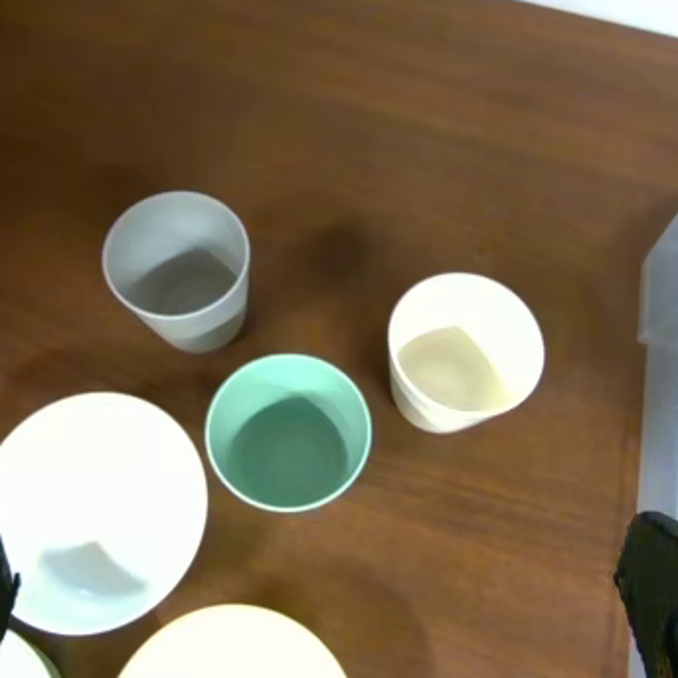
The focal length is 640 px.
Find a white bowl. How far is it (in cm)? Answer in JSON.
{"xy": [93, 479], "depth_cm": 37.5}
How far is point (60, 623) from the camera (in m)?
0.32
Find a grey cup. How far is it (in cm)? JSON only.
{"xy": [176, 242], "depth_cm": 38.9}
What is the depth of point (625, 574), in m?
0.10
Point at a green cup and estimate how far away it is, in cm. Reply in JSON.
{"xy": [287, 420], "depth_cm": 38.1}
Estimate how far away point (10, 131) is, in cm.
48.4
